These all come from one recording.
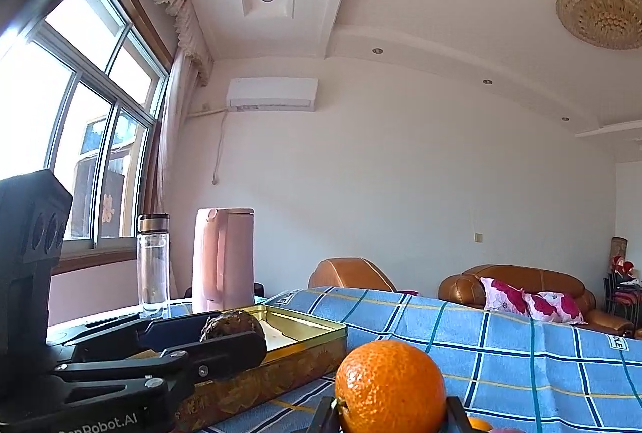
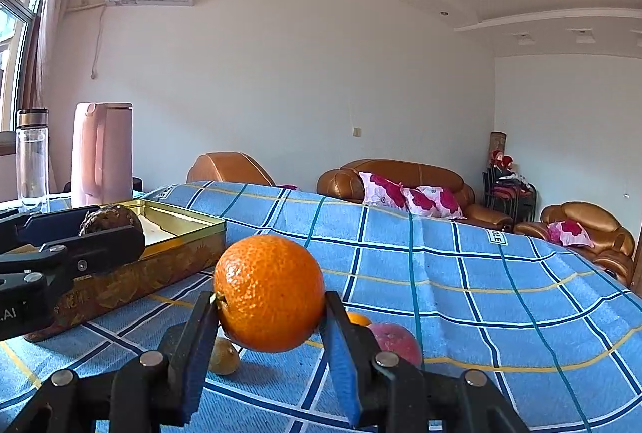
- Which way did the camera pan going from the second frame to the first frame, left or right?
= left
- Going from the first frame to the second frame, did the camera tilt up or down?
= down
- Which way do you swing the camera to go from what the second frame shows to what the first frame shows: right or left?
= left
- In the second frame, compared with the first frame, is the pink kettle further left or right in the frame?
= left
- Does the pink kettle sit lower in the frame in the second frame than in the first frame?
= no
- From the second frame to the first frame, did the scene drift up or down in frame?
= down
